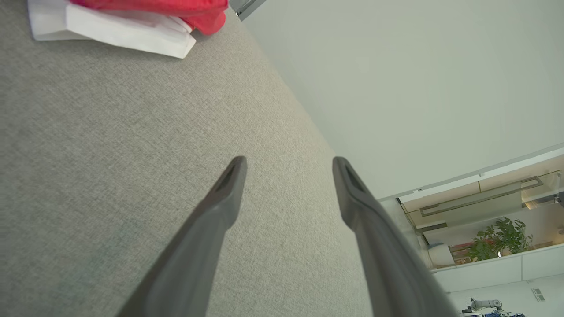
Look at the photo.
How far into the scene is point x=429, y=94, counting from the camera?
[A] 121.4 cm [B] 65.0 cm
B

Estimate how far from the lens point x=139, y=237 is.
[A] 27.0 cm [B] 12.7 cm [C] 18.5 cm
B

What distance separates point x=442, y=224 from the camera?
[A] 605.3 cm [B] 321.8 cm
B

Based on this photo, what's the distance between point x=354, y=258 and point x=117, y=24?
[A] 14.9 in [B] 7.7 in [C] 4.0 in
A

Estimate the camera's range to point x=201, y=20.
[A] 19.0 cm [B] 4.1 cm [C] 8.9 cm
A

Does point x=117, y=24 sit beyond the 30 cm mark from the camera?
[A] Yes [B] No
B

